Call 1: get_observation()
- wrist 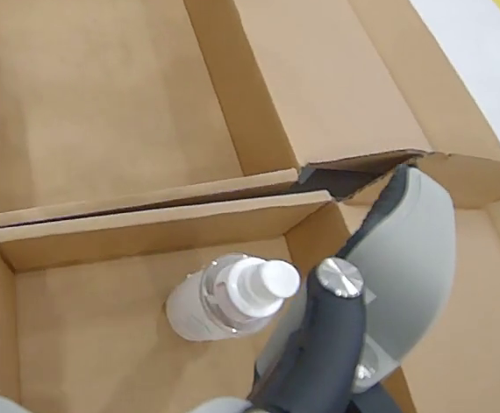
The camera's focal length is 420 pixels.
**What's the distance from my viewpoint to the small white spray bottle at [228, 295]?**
19.9 centimetres

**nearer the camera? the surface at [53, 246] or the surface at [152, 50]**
The surface at [53, 246]

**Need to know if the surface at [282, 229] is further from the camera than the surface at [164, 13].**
No

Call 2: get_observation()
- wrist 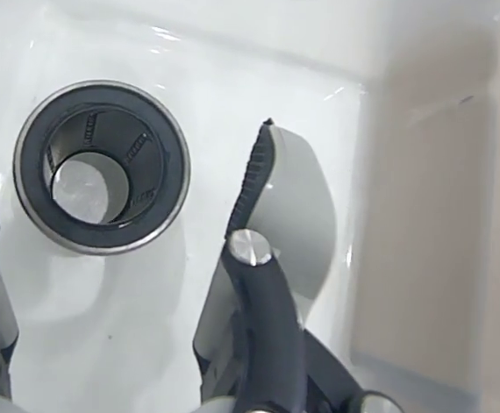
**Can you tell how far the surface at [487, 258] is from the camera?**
16.7 centimetres

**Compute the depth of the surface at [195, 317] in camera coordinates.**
19.5 centimetres

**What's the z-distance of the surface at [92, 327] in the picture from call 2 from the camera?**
17.7 centimetres

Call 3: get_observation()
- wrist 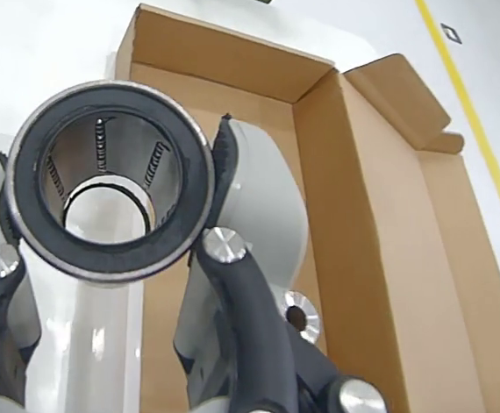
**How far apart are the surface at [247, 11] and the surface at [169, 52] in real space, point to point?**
17.3 centimetres

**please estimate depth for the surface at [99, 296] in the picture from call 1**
28.5 centimetres

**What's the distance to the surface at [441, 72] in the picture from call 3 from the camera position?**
209.7 centimetres

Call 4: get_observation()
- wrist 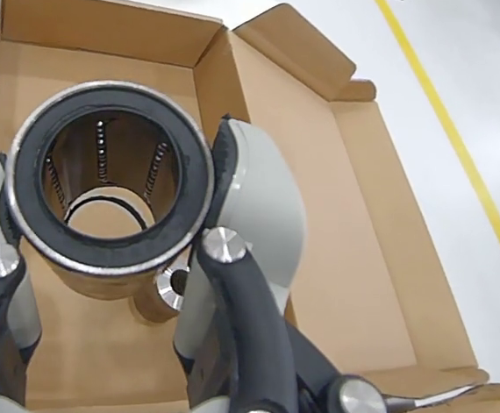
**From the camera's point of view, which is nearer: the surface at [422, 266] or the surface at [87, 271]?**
The surface at [87, 271]

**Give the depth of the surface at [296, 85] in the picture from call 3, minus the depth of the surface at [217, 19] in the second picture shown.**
27.3 centimetres

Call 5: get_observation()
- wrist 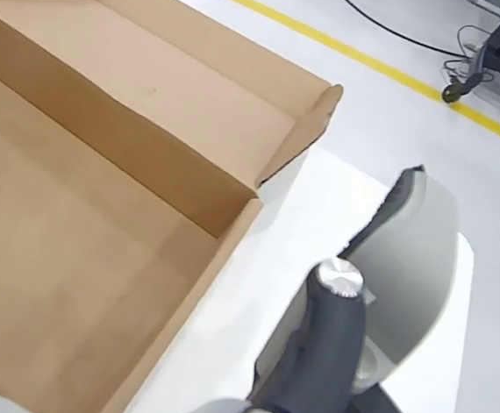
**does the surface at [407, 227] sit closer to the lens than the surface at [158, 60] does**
Yes

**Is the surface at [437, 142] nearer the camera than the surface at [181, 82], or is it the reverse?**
The surface at [181, 82]

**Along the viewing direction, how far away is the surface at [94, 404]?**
25.9 centimetres

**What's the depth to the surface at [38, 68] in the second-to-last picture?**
35.0 centimetres

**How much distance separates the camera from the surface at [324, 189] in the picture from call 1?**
29.8 centimetres

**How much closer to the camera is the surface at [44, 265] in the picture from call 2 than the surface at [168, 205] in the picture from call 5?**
19.4 centimetres

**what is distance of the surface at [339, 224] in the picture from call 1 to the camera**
29.4 centimetres

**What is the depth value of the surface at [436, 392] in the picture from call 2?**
17.4 centimetres

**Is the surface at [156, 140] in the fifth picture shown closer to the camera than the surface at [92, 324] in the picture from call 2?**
No

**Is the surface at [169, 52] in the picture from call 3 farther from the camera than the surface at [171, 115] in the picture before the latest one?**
Yes

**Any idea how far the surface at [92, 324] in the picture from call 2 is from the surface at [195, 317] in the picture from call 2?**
4.6 centimetres

